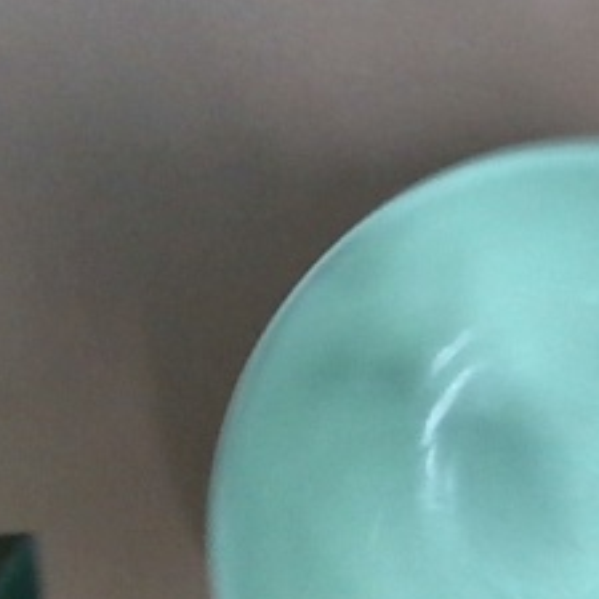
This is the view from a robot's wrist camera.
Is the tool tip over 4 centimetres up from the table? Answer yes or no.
Yes.
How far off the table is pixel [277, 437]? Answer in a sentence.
It's 4.5 centimetres up.
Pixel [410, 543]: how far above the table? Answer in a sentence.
It's 1.5 centimetres up.
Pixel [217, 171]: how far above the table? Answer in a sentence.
It's 0.0 centimetres up.
